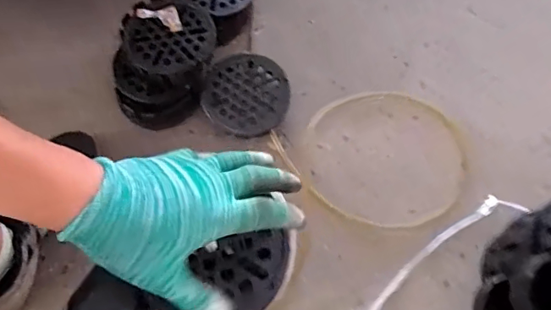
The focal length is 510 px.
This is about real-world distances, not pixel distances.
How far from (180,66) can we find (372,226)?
367mm

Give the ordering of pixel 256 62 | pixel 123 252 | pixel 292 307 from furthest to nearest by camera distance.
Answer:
pixel 256 62, pixel 292 307, pixel 123 252

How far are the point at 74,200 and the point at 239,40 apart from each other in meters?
0.571

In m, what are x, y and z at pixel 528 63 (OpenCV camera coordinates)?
(0.417, -0.151, 0.845)

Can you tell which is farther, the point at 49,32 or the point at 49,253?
the point at 49,32

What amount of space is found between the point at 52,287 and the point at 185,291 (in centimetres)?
47.8

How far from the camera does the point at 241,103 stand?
791 millimetres

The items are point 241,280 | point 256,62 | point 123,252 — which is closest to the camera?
point 123,252

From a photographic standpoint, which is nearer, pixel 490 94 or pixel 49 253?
pixel 49 253

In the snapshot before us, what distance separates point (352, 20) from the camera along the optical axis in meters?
0.885

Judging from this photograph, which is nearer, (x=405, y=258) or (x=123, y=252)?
(x=123, y=252)

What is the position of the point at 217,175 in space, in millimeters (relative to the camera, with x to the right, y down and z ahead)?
(-46, 16, 412)

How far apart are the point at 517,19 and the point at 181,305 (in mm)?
737

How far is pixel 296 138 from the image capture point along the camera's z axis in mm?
785

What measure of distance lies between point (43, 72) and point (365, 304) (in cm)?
69.2

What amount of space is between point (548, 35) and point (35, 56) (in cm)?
87.6

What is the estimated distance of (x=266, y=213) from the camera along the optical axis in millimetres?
390

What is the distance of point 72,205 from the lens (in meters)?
0.331

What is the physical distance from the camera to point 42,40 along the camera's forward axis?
88.2 cm

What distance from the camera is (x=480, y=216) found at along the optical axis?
30.21 inches

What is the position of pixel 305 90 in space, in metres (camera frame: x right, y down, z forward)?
(0.048, -0.104, 0.825)

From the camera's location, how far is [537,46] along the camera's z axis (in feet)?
2.760

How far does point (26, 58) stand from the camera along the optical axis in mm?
907
